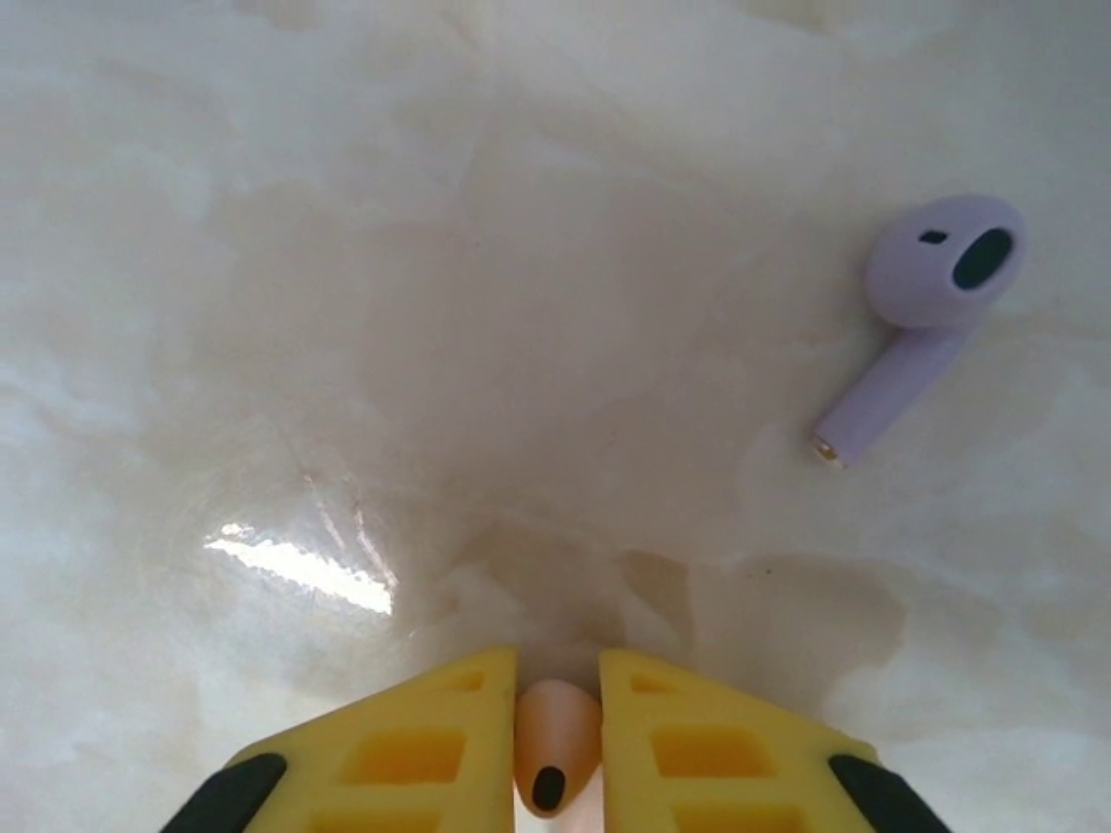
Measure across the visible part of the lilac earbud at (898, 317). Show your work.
Actual size: about 1.3 cm
Endpoints: (867, 294), (953, 359)
Size in pixels = sqrt((953 - 867)^2 + (359 - 294)^2) = 108 px
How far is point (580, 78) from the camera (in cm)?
7.5
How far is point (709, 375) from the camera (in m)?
0.083
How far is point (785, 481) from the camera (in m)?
0.086
